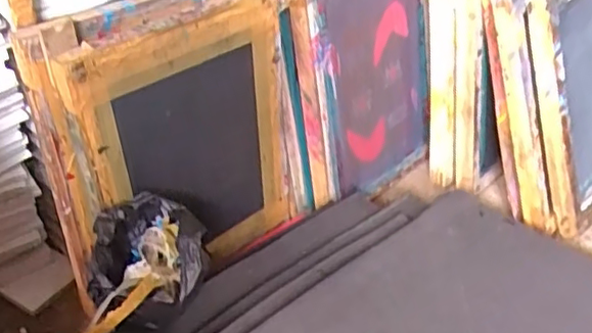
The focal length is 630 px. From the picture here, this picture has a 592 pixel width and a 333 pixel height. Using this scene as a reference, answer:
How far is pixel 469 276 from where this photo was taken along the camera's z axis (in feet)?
2.89

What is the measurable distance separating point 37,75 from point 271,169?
43.4 centimetres

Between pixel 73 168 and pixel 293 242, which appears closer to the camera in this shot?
pixel 73 168

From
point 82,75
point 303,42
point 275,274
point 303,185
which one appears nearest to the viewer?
point 82,75

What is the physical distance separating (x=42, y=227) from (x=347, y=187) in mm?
531

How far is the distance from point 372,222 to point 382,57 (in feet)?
1.03

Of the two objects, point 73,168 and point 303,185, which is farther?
point 303,185

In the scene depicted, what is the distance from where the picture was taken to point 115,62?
756 mm

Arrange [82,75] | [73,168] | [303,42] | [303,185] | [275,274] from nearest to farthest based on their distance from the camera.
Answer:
[82,75]
[73,168]
[275,274]
[303,42]
[303,185]

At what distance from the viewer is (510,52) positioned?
3.411ft

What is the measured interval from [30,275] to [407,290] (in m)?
0.60

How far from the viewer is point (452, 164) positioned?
1251mm

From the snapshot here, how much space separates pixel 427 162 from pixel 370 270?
1.566 feet

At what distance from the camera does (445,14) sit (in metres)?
1.13

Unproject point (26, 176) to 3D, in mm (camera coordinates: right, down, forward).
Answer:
(-411, 15, 930)

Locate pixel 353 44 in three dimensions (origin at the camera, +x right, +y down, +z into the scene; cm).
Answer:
(9.7, -20.9, 107.8)

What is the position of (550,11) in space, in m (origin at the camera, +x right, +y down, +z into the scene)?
(0.402, -0.245, 1.020)

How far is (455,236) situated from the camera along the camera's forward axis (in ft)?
3.10

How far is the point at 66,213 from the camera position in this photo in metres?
0.85

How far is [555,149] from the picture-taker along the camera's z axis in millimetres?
1093

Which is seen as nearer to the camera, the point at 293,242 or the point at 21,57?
the point at 21,57

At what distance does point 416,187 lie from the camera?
1274 millimetres

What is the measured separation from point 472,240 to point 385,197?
1.051 feet
